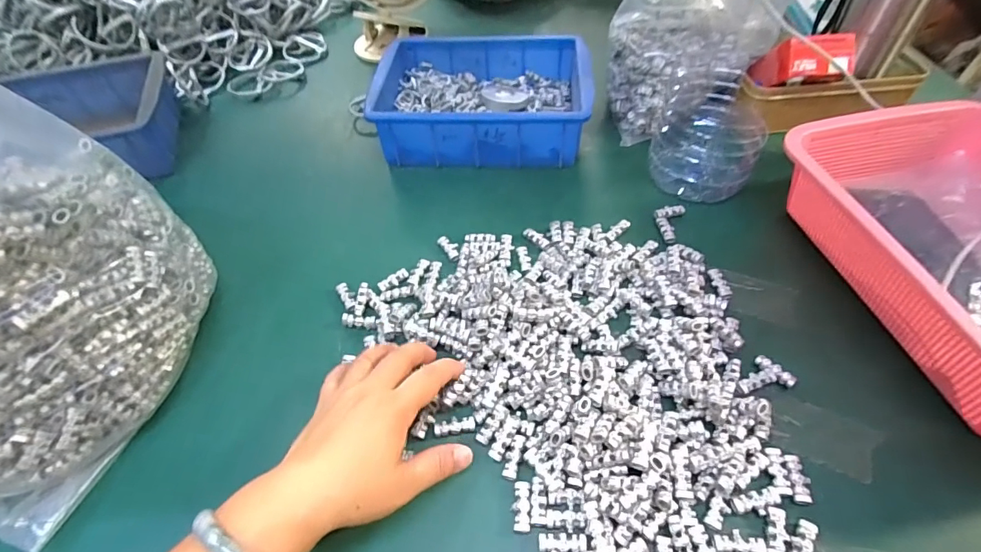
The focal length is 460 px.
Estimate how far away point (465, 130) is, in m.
0.52
